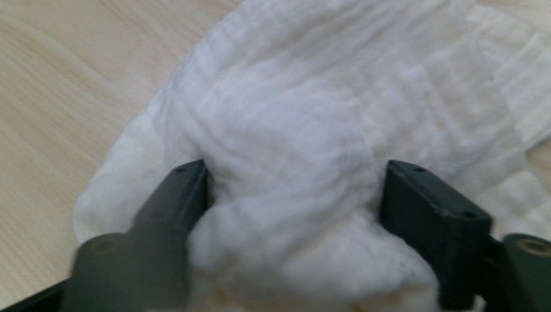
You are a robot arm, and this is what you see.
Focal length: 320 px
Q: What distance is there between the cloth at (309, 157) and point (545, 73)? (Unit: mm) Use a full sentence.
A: Measured in 3D, the distance from the cloth at (309, 157) to point (545, 73) is 81 millimeters.
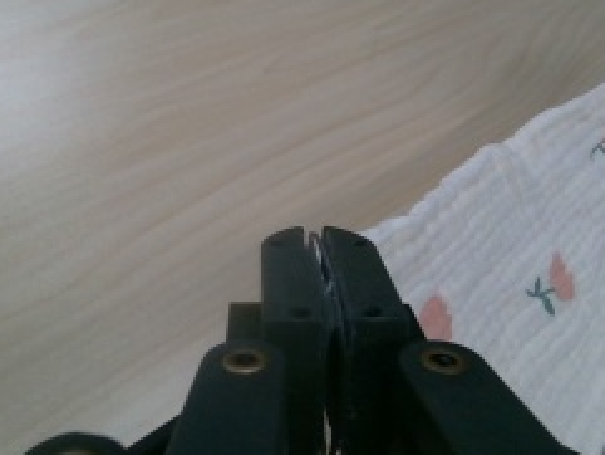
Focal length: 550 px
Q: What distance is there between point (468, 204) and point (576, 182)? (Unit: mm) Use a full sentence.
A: Measured in 3D, the distance from point (468, 204) to point (576, 182) is 65 millimeters.
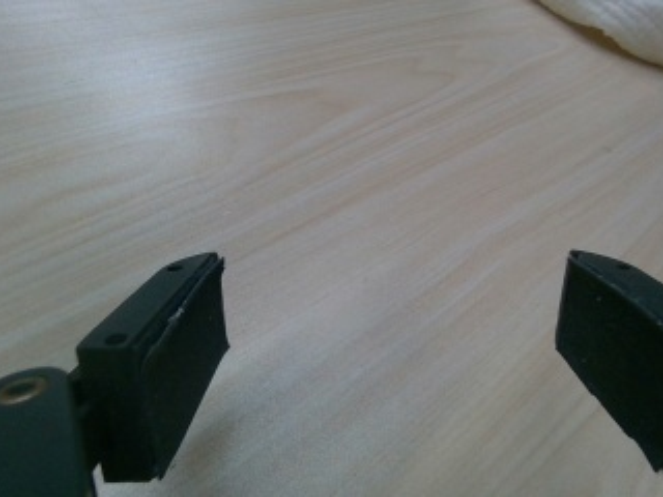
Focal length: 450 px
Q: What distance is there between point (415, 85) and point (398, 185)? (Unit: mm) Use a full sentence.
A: Measured in 3D, the distance from point (415, 85) to point (398, 185) is 79 millimeters.
